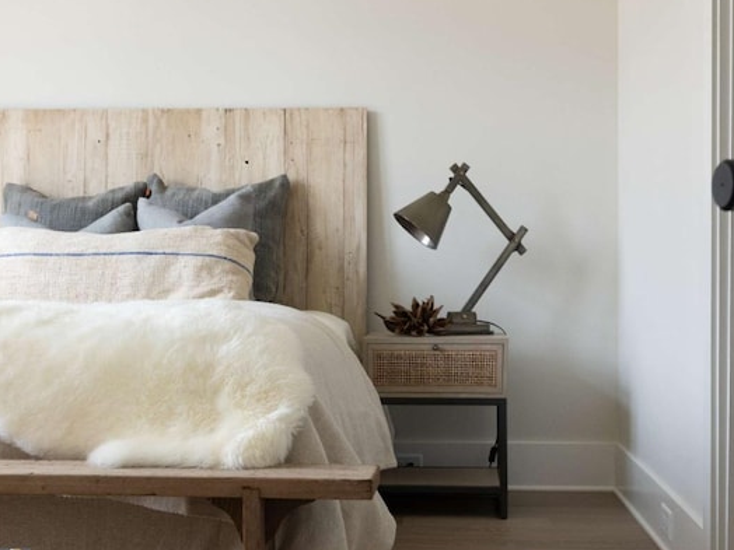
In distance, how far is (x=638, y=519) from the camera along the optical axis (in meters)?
2.62

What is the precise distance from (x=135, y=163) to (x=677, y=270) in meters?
2.02

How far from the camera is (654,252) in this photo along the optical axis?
253cm

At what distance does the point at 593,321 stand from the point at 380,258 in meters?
0.84

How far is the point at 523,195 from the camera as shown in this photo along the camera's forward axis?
3049 mm

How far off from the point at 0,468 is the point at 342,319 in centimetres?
171

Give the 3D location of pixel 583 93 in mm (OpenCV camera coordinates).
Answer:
(817, -688, 3043)

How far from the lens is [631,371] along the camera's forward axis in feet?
9.30

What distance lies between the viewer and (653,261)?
2.54m

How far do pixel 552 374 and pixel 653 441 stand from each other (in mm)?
566

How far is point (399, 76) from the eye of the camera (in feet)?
10.2

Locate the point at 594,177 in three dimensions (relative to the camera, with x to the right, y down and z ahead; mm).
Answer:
(857, -369, 3030)

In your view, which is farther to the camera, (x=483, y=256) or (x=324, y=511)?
(x=483, y=256)

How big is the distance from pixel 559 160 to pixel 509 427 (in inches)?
40.6

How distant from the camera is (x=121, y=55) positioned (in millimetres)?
3181

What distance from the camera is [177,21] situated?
124 inches

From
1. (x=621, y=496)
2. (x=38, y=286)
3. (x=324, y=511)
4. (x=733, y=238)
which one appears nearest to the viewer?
(x=324, y=511)

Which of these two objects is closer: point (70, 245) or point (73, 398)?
point (73, 398)

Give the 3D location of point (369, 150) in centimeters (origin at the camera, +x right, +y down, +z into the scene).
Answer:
(1, -48, 311)

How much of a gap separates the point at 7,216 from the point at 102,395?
177cm

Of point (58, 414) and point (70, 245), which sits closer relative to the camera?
point (58, 414)

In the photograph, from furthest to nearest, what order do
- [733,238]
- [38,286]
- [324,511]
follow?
[38,286] > [733,238] > [324,511]

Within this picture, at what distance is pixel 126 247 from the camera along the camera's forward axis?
246 centimetres
